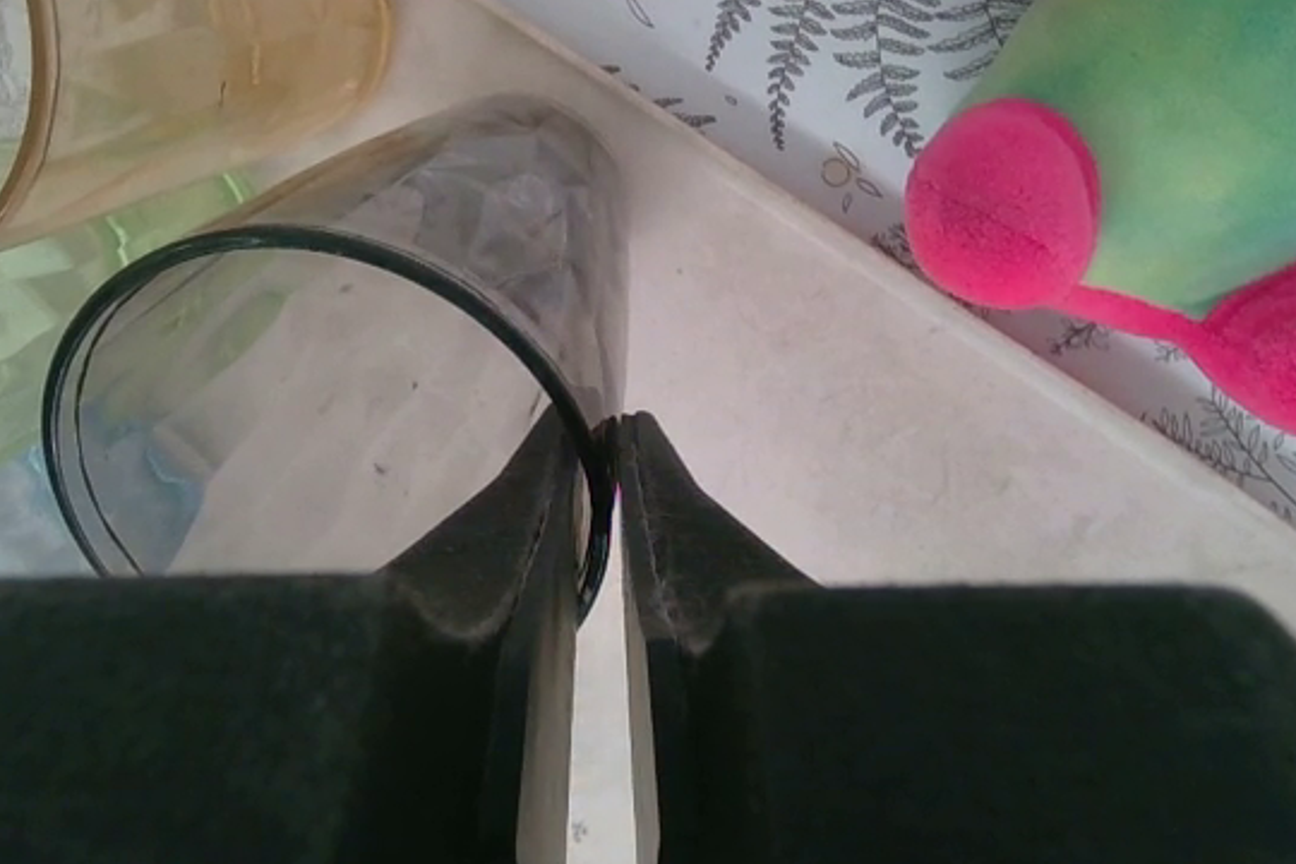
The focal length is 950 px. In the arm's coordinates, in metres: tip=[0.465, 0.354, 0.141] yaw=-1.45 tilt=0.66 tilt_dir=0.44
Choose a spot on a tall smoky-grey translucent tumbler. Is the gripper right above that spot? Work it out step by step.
Tall smoky-grey translucent tumbler: pixel (306, 380)
Spot straight below the gripper: (711, 272)
Offset right in the image ~ -0.066 m
Offset up in the image ~ -0.005 m
Image right, in the arm's axes = (cos(yaw), sin(yaw)) = (cos(-1.45), sin(-1.45)) = (0.121, -0.993)
Image up, in the arm's axes = (-sin(yaw), cos(yaw)) = (0.993, 0.121)
Move = offset right * image right + offset up * image up = -0.066 * (0.121, -0.993) + (-0.005) * (0.993, 0.121) = (-0.013, 0.065) m
Target = tip + move = (0.465, 0.354) + (-0.013, 0.065) = (0.452, 0.419) m
Length of the move = sqrt((-0.013)**2 + 0.065**2) = 0.066 m
Lined up (within 0.02 m)? 0.066 >= 0.02, so no
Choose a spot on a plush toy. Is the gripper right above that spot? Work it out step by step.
Plush toy: pixel (1153, 171)
Spot straight below the gripper: (711, 272)
Offset right in the image ~ 0.092 m
Offset up in the image ~ 0.036 m
Image right, in the arm's axes = (cos(yaw), sin(yaw)) = (cos(-1.45), sin(-1.45)) = (0.121, -0.993)
Image up, in the arm's axes = (-sin(yaw), cos(yaw)) = (0.993, 0.121)
Move = offset right * image right + offset up * image up = 0.092 * (0.121, -0.993) + 0.036 * (0.993, 0.121) = (0.047, -0.087) m
Target = tip + move = (0.465, 0.354) + (0.047, -0.087) = (0.512, 0.267) m
Length of the move = sqrt(0.047**2 + (-0.087)**2) = 0.099 m
Lined up (within 0.02 m)? 0.099 >= 0.02, so no
